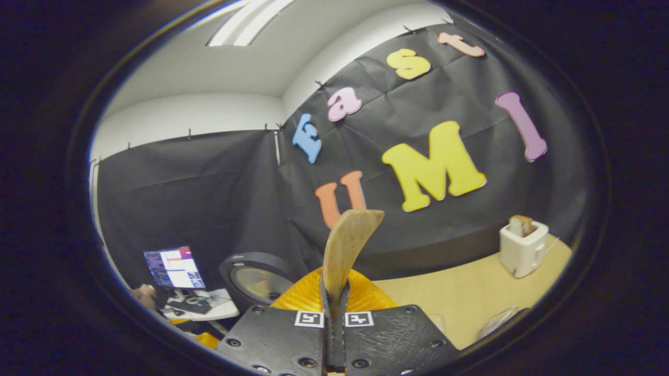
> Which is the more faraway one, point <292, 136> or point <383, 191>?
Point <292, 136>
> For this image, determine the depth of point <276, 132>. Give it in inches.
49.8 in
> Camera-to-point <243, 239> range (inches)?
39.3 in
